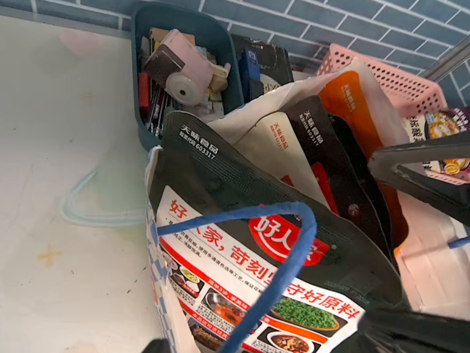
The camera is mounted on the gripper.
Question: Supposing the image were spun a quarter turn twice, would the orange packet at column 350, row 102 lie to the right or left of the black packet at column 257, row 268? Return JSON.
Answer: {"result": "left"}

Question: If the black packet at column 257, row 268 and the orange packet at column 350, row 102 were accidentally swapped, on which side of the orange packet at column 350, row 102 would the black packet at column 257, row 268 then be, left or right? Return JSON.
Answer: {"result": "right"}

